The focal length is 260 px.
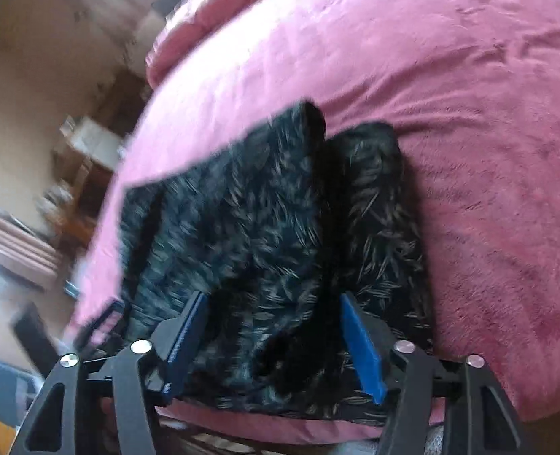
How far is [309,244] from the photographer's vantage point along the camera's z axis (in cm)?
12.2

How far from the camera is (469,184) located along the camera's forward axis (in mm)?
117

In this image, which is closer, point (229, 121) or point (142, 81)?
point (229, 121)

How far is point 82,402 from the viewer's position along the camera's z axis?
4.3 centimetres

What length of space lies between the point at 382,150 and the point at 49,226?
201.2cm

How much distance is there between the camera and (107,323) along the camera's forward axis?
26.6 centimetres

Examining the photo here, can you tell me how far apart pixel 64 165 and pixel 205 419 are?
79.54 inches

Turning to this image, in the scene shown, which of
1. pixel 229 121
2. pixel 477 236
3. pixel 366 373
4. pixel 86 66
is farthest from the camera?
pixel 86 66

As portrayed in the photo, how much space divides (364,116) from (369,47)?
10.7 centimetres

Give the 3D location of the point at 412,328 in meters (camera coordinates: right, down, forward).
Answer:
(0.057, 0.043, 0.095)

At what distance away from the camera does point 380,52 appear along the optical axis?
196mm

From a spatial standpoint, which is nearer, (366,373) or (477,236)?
(366,373)

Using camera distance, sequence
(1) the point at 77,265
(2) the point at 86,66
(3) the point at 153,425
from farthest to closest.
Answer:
(2) the point at 86,66 > (1) the point at 77,265 > (3) the point at 153,425

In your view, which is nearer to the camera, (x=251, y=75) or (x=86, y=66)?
(x=251, y=75)

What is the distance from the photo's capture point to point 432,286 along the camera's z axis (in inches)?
4.49

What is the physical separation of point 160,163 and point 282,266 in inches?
14.39

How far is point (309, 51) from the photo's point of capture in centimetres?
26.8

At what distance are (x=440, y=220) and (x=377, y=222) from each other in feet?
0.140

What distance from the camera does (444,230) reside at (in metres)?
0.119

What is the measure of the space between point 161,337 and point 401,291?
0.322 feet

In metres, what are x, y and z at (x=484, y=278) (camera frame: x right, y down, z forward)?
(0.102, 0.024, 0.097)

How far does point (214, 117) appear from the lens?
0.338 meters

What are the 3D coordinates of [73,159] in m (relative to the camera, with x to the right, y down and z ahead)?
(-1.399, -0.481, 1.318)
